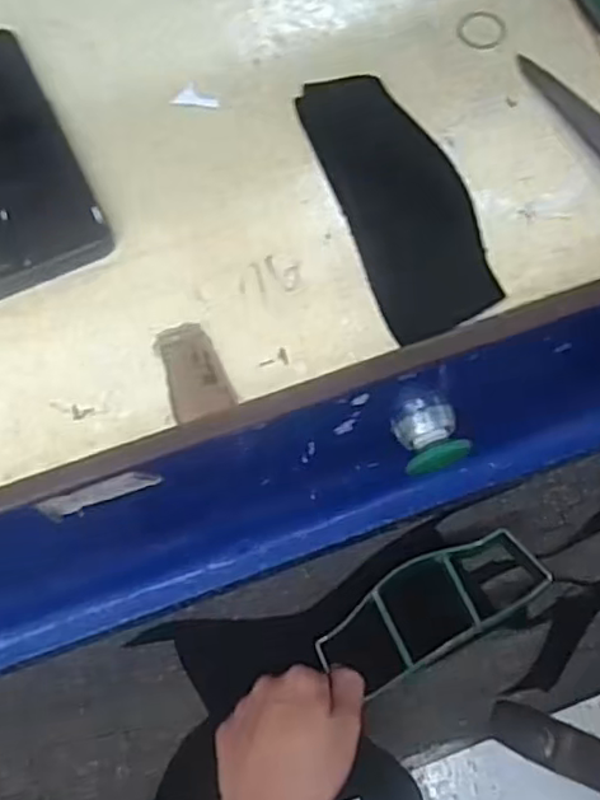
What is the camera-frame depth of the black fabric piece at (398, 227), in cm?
40.6
